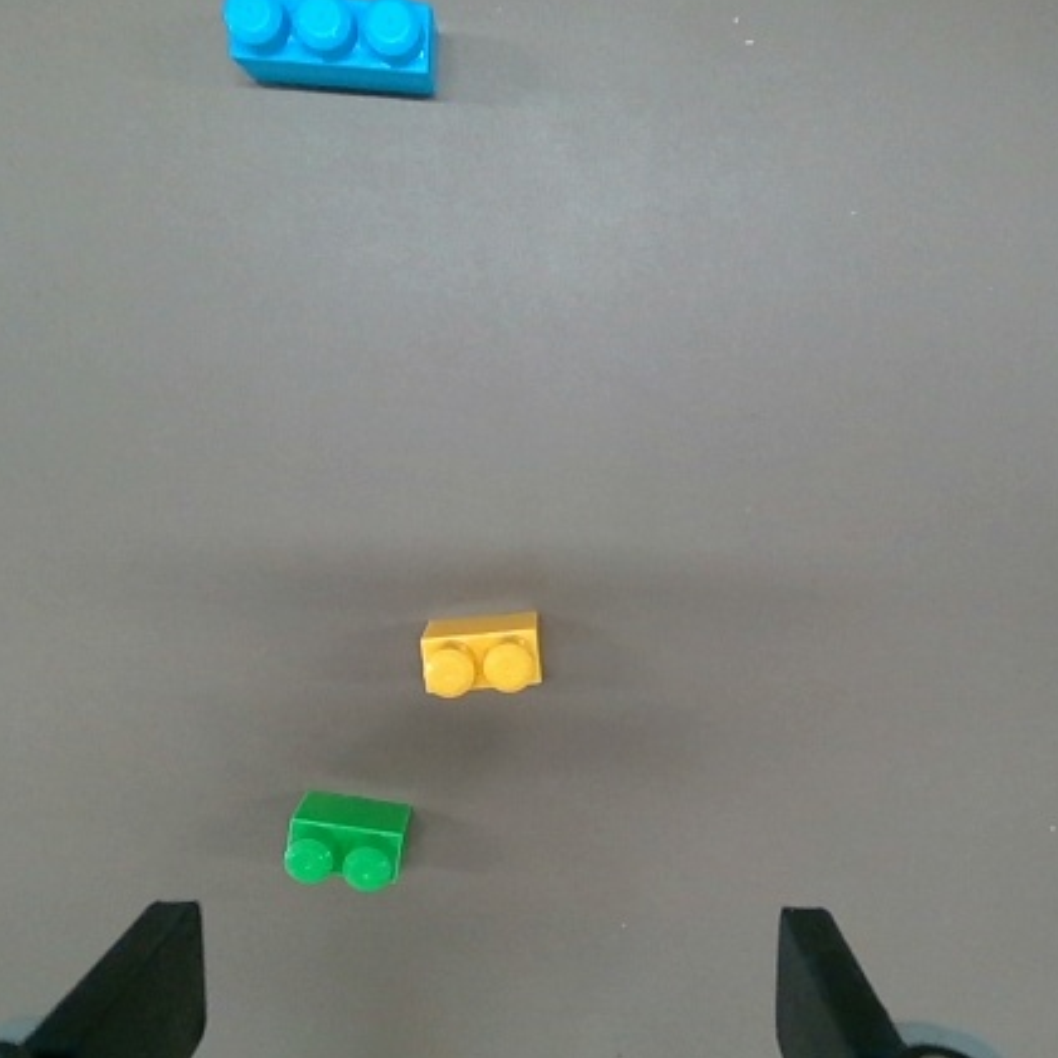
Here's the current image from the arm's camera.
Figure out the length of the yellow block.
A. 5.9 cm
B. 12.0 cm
A. 5.9 cm
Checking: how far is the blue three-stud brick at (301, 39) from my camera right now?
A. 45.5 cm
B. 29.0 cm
A. 45.5 cm
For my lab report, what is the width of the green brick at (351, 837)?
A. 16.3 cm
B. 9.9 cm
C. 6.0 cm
C. 6.0 cm
